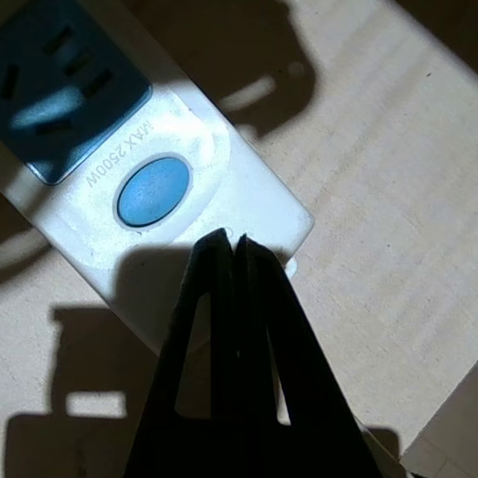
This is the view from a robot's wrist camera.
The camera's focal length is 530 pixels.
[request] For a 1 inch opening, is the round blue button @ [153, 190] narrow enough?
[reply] yep
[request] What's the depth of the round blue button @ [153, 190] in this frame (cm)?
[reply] 14.0 centimetres
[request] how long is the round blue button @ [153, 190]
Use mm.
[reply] 23 millimetres
